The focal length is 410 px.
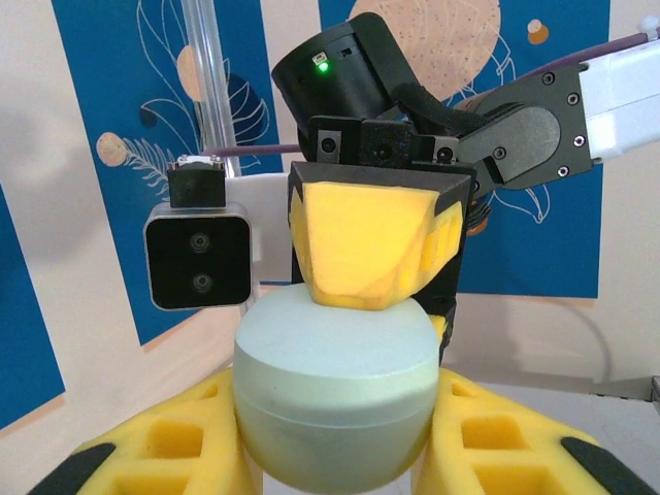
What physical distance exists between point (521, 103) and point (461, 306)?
1.825 feet

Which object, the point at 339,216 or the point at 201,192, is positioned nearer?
the point at 339,216

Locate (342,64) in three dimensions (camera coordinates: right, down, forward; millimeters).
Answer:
(6, -96, 212)

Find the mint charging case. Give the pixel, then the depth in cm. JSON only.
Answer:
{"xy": [330, 397], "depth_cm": 6.3}

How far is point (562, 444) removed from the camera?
0.06 metres

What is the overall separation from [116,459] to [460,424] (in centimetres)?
5.4

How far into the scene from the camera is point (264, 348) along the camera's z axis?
0.230ft

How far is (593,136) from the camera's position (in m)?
0.21

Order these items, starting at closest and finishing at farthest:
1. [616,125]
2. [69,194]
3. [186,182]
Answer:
[186,182]
[616,125]
[69,194]

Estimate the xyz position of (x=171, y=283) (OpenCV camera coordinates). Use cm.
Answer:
(-6.5, 1.5, 16.6)

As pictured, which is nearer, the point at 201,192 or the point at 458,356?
the point at 201,192

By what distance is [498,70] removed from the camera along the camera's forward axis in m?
0.60

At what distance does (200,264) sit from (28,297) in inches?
18.28

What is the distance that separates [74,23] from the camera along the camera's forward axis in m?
0.55

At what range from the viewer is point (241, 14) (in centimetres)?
73.7

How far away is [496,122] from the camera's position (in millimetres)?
200

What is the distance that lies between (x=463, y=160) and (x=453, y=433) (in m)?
0.17

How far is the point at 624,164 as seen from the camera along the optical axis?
22.31 inches
